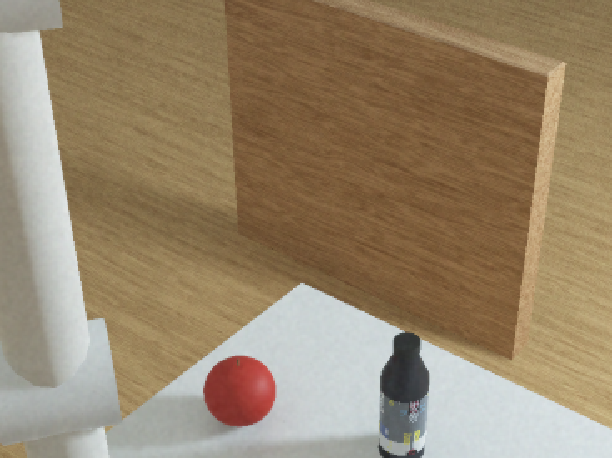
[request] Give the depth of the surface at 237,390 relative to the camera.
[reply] about 1.30 metres
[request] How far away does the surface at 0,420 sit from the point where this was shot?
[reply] about 1.06 metres
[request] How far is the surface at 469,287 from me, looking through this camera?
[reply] about 2.49 metres
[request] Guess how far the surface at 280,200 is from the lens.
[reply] about 2.76 metres
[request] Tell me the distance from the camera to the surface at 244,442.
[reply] about 1.32 metres
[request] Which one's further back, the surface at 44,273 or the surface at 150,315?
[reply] the surface at 150,315
